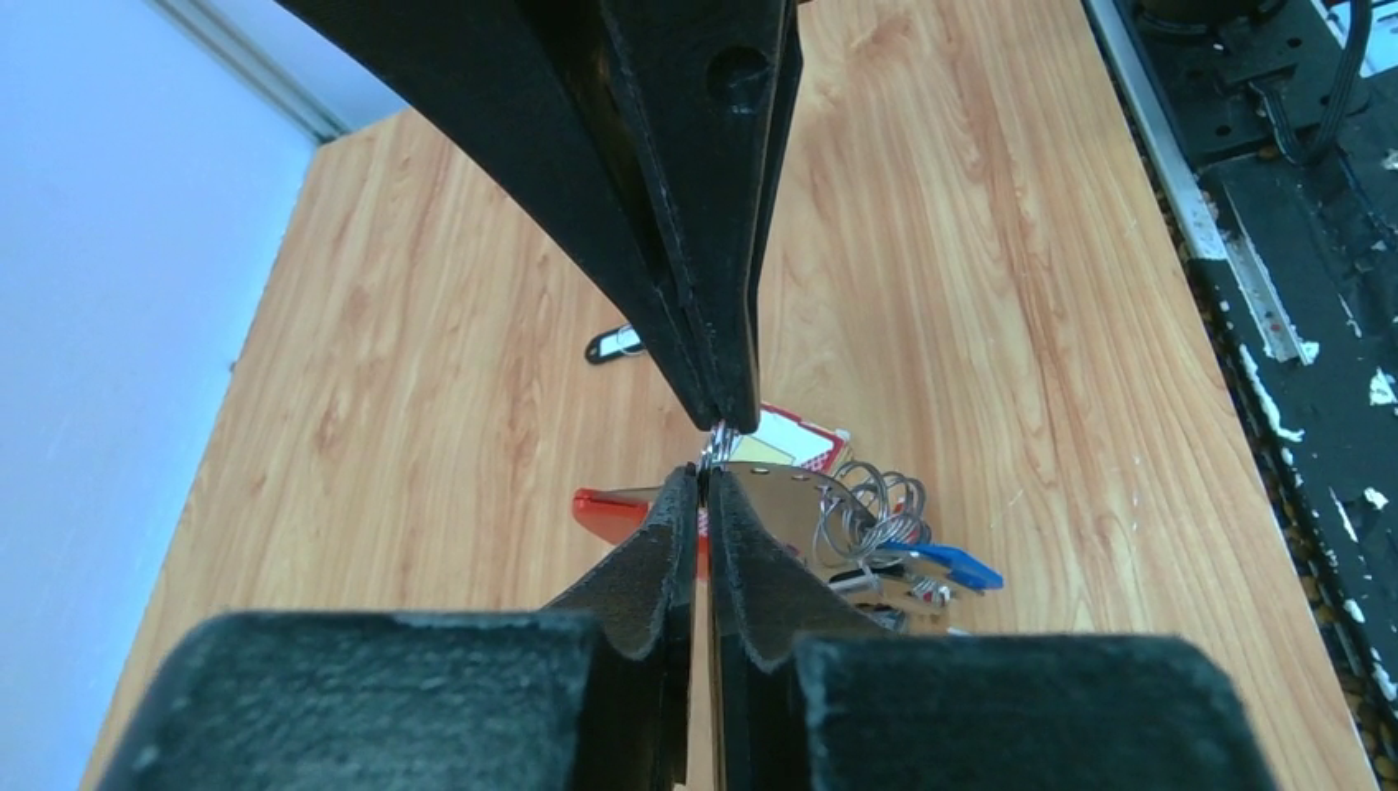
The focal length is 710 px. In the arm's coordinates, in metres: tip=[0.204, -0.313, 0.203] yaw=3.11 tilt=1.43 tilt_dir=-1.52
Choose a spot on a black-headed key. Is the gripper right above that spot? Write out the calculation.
Black-headed key: at (612, 341)
Where the gripper would land: (913, 646)
Offset right in the picture ≈ -0.159 m
Offset up in the picture ≈ 0.194 m
Picture right, in the arm's axes = (cos(yaw), sin(yaw)) = (cos(3.11), sin(3.11)) = (-1.000, 0.032)
Picture up, in the arm's axes = (-sin(yaw), cos(yaw)) = (-0.032, -1.000)
Move = offset right × picture right + offset up × picture up = -0.159 × (-1.000, 0.032) + 0.194 × (-0.032, -1.000) = (0.153, -0.199) m
New position = tip + move = (0.204, -0.313) + (0.153, -0.199) = (0.357, -0.512) m
Distance to move = √(0.153² + (-0.199)²) = 0.251 m
Lined up (within 0.02 m)? 0.251 ≥ 0.02, so no
